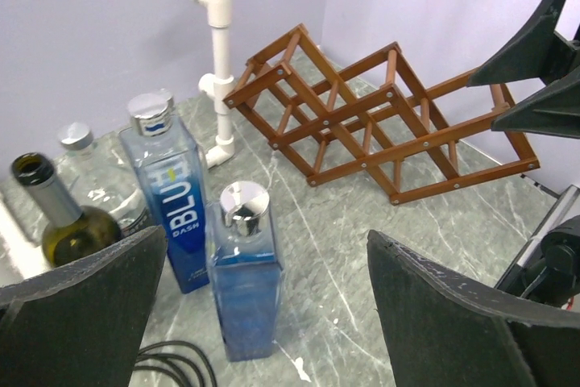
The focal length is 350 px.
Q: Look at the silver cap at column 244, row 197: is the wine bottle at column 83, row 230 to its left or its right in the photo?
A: Left
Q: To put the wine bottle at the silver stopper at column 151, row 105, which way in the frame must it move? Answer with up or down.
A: Up
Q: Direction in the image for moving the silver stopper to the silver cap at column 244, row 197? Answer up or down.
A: Down
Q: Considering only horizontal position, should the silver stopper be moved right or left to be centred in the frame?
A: Right
